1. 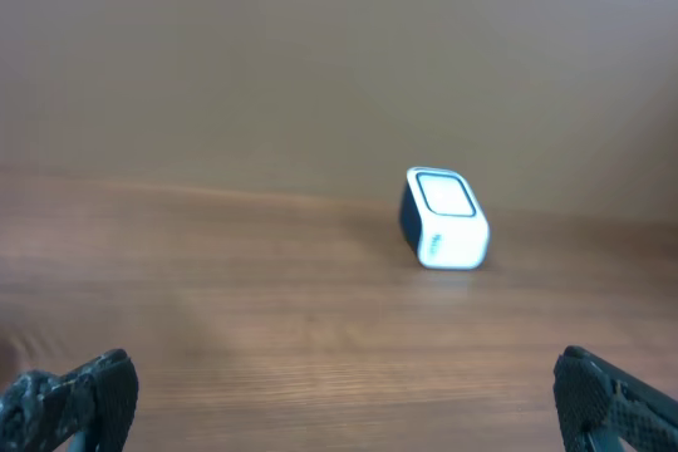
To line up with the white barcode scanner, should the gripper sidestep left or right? right
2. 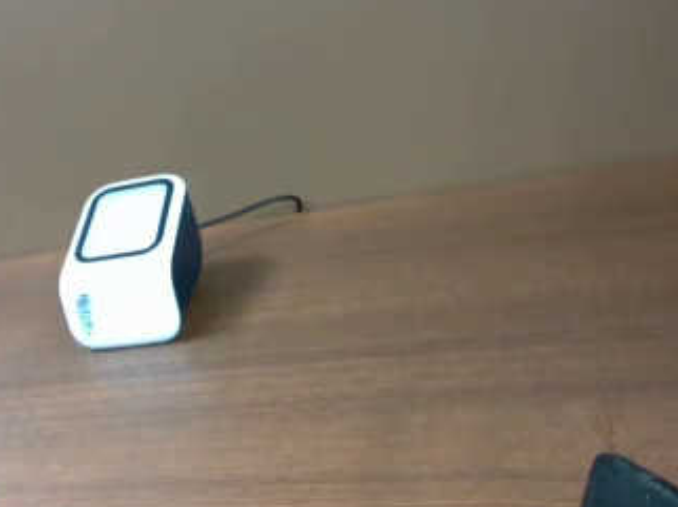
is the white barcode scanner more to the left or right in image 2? left
